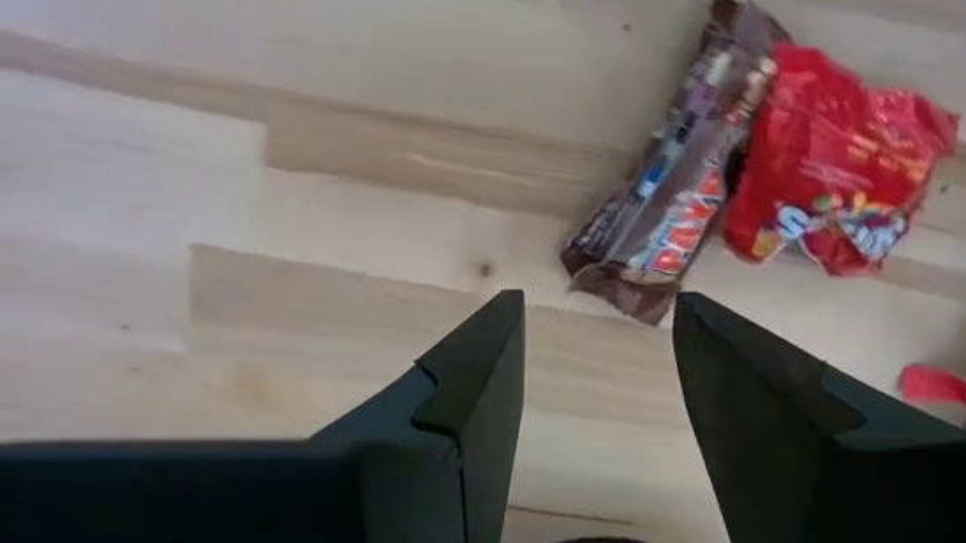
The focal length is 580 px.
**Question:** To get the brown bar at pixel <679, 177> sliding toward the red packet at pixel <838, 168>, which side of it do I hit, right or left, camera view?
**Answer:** left

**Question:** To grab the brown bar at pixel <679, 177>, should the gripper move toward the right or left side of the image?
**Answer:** right

